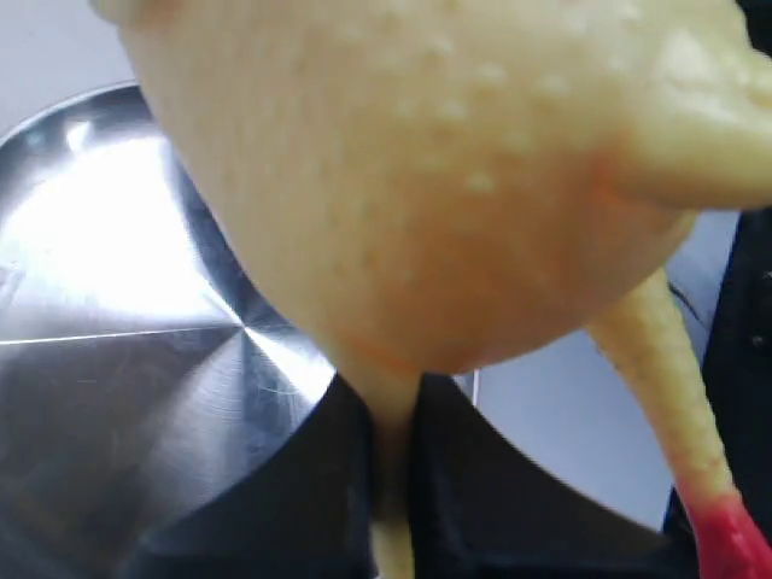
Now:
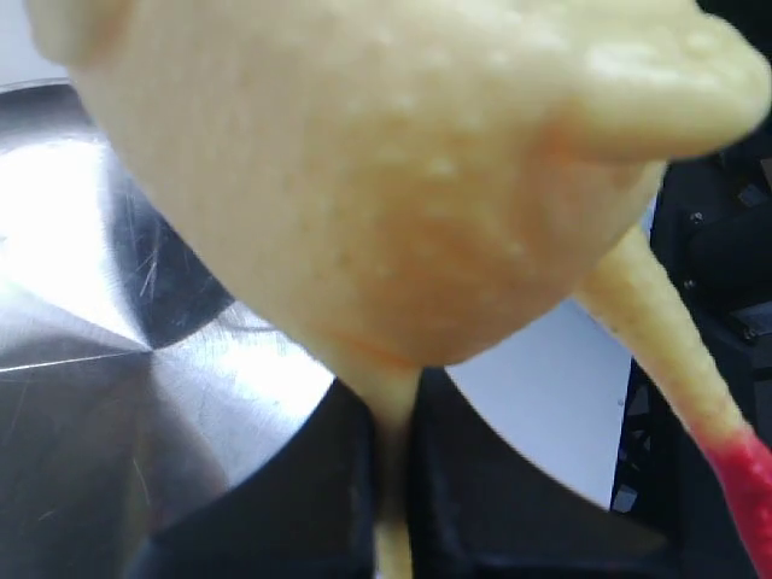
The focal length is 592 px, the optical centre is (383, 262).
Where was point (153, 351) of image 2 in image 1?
[244, 326]
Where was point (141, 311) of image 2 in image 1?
[232, 286]
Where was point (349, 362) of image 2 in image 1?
moved
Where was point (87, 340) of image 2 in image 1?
[188, 310]
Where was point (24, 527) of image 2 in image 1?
[119, 472]
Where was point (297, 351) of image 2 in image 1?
hidden
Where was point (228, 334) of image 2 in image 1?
hidden
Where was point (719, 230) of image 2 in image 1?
out of view
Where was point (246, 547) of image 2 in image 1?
on the gripper
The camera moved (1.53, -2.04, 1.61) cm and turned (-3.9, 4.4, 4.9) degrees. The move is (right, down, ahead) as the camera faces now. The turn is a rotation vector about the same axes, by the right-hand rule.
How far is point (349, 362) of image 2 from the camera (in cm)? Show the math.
Match in image 1: it moved, so can't triangulate
Depth by eye ≈ 8.9 cm
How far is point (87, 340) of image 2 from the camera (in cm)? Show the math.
Match in image 1: (188, 310)
Lens distortion: small
Corrected for the turn = (188, 310) rotated by (3.9, -4.4, -4.9) degrees = (140, 289)
Shift in x = 140 - 87 = 53 px
Pixels from centre = 140 - 383 = -243 px
Depth = (focal length × move right - pixels from centre × move ahead) / shift = (592 × 1.53 - (-243) × 1.61) / 53 = (905.76 - (-391.23)) / 53 = 1296.99 / 53 = 24.5 cm
